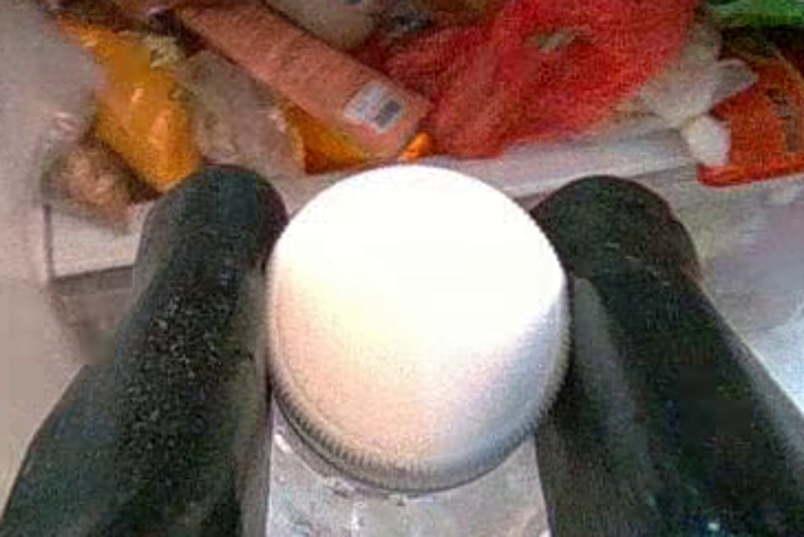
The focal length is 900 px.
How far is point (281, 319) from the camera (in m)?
0.081
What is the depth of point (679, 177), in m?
0.520
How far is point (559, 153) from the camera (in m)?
0.512
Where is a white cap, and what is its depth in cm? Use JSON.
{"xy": [416, 317], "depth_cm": 8.0}
